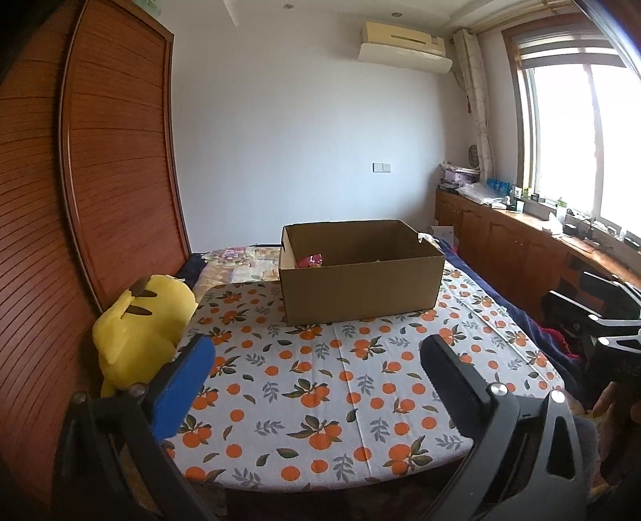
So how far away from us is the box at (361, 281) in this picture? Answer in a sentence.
The box at (361, 281) sits about 40.9 centimetres away.
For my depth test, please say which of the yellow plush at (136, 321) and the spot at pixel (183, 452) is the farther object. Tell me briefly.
The yellow plush at (136, 321), I'd say.
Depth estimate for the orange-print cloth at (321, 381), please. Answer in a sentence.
It's about 32.9 centimetres away.
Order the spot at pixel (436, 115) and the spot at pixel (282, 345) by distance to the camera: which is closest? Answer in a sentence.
The nearer one is the spot at pixel (282, 345).
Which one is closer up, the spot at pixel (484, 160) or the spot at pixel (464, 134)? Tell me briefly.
Should be the spot at pixel (484, 160).
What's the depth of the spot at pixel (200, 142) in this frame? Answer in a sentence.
It's 177.7 centimetres away.
